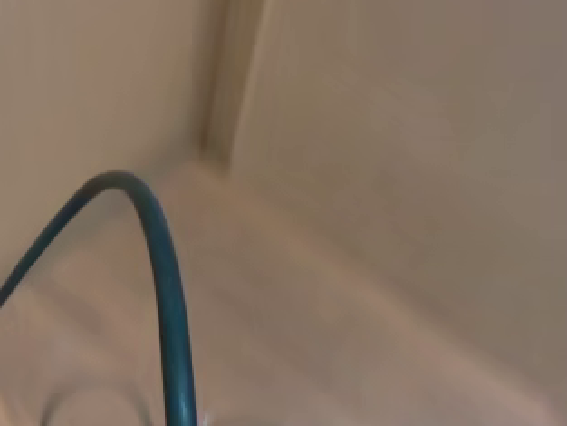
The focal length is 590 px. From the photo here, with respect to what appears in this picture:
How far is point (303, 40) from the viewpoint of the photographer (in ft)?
1.921

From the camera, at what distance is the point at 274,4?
1.915ft

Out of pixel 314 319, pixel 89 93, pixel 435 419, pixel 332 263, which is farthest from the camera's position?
pixel 332 263

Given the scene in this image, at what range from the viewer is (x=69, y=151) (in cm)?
58.0

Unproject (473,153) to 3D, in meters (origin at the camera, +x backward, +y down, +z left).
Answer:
(-0.544, -0.051, -0.161)

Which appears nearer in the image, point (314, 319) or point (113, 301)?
point (113, 301)

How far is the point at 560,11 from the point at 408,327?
1.128ft

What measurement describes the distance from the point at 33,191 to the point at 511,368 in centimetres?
52.9

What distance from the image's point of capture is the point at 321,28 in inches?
22.26

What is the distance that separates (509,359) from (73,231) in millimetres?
494

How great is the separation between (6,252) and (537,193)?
0.499 metres

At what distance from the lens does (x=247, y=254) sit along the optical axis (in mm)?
681

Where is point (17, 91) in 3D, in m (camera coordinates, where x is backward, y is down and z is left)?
(-0.478, -0.104, 0.225)

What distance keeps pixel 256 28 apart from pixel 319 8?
0.083m

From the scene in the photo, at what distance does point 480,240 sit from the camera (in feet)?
1.931

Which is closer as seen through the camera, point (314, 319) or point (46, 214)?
point (46, 214)

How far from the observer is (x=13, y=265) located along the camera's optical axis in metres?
0.594

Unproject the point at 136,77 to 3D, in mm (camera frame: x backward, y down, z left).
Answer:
(-612, -142, 155)

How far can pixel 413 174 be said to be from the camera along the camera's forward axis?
59.3 cm

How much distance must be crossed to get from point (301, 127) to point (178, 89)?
159 millimetres

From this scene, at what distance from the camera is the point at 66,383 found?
0.536m

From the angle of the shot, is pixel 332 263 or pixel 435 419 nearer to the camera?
pixel 435 419

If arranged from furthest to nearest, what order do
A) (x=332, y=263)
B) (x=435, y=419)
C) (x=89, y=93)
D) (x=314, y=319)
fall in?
(x=332, y=263) → (x=314, y=319) → (x=435, y=419) → (x=89, y=93)
